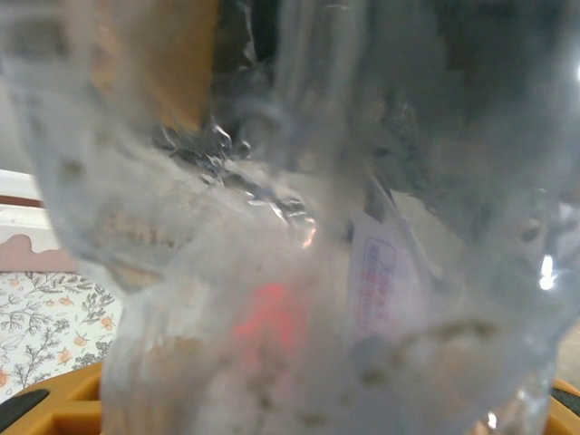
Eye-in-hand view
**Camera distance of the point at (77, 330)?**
It's 0.47 metres away.

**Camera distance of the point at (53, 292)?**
It's 0.50 metres away.

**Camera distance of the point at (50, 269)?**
It's 0.52 metres away.

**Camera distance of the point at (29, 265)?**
It's 0.49 metres away.

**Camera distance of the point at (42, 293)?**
It's 0.49 metres away.

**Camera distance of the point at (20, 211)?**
It's 0.47 metres away.

